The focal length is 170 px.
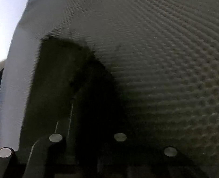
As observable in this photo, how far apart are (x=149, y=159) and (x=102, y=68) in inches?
3.97

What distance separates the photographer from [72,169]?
0.070m

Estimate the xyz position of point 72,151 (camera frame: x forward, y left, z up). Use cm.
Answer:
(7.9, 1.8, -3.2)

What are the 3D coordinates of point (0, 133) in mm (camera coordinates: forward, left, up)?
(455, 355, -167)

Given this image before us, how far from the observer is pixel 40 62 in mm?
206

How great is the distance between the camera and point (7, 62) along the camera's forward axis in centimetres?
43.4

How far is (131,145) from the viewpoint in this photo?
8.5 centimetres

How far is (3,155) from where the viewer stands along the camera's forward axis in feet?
0.217

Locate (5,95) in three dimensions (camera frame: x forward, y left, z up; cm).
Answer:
(40.6, 29.2, -2.8)

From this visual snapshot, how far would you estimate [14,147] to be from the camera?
0.334 meters

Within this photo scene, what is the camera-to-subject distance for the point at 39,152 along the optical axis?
0.073 meters

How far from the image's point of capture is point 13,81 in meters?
0.353

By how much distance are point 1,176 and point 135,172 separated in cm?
5.7

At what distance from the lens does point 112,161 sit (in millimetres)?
73

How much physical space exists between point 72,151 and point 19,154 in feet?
0.097

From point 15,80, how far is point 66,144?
1.062 ft
